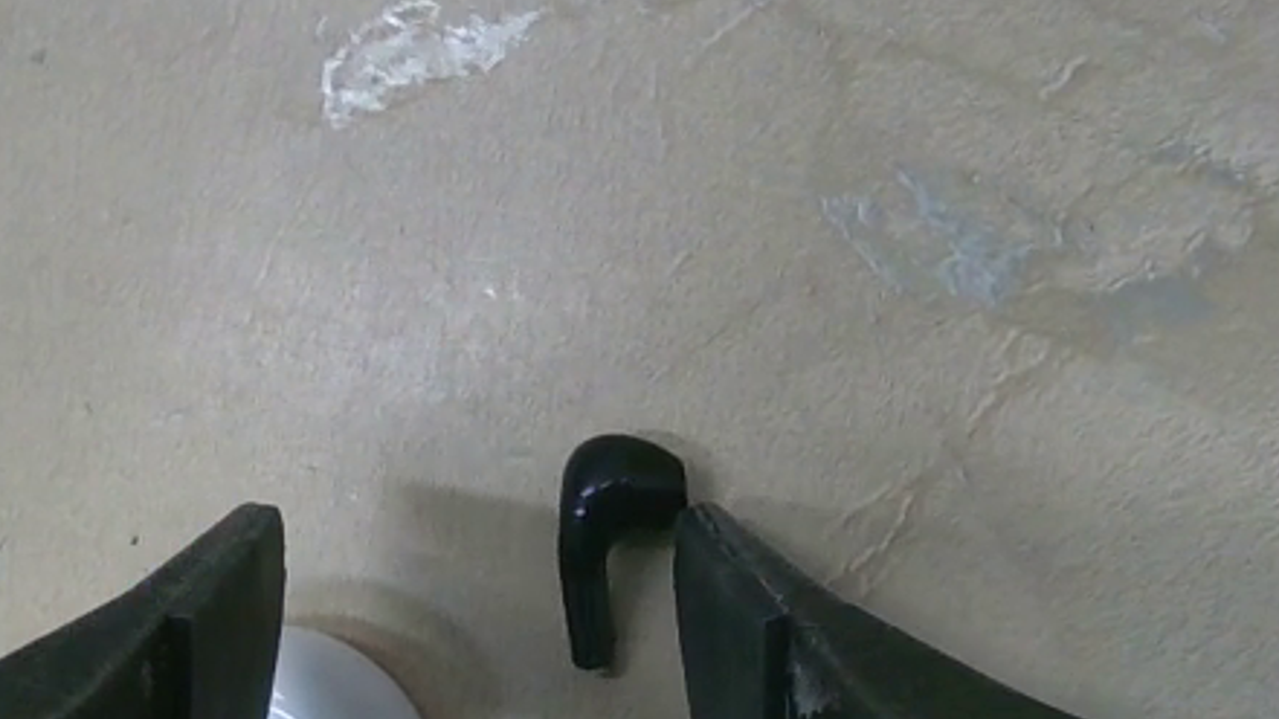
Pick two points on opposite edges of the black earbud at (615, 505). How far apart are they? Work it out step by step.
Actual size ≈ 2.6 cm
Edge pixels: (566, 614), (646, 440)
Apparent size = √((646 − 566)² + (614 − 440)²) = 192 px
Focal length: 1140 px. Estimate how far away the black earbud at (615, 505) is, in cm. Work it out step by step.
Distance from the camera = focal length × actual size ÷ apparent size = 1140 × 2.6 ÷ 192 = 15.4 cm
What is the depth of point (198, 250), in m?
0.175
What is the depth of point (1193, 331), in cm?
13.3
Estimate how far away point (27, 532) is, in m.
0.190
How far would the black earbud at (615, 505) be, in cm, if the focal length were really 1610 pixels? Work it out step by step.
Distance from the camera = focal length × actual size ÷ apparent size = 1610 × 2.6 ÷ 192 = 21.8 cm
